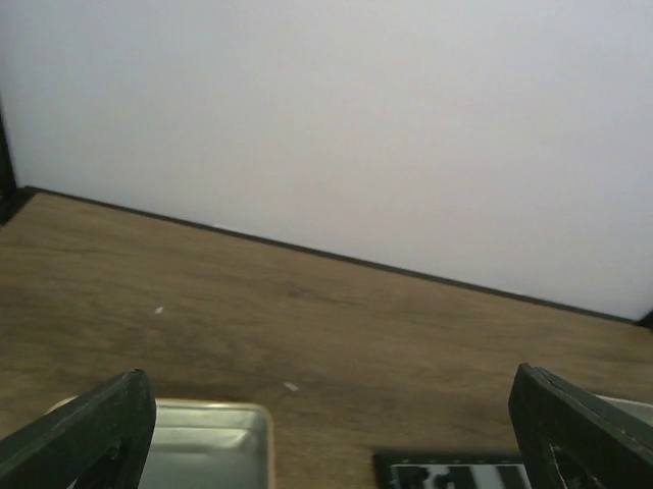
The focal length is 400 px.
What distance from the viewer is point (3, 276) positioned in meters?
0.448

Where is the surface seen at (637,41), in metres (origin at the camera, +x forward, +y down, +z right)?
(0.481, -0.251, 0.372)

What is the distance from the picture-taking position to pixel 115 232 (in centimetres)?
55.0

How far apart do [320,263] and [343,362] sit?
0.180 m

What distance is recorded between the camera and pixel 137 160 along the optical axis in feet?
1.848

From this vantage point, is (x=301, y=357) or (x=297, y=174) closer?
(x=301, y=357)

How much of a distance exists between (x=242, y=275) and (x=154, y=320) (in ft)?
0.445

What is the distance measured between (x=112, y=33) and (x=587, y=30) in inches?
22.01

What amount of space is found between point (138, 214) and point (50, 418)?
600mm

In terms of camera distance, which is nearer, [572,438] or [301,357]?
[572,438]

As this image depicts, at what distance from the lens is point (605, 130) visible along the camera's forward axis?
0.557 m

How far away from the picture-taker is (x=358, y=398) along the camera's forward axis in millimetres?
475

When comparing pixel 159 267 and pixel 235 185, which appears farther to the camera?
pixel 235 185

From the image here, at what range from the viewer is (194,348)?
457 mm

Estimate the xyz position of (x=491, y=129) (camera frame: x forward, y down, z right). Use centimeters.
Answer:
(55.0, -16.4, 22.2)

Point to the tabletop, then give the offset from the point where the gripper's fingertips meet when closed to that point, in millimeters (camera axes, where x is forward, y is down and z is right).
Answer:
(306, 325), offset (439, 69, -33)

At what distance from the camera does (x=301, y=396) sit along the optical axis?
453 millimetres

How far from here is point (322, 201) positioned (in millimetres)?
615
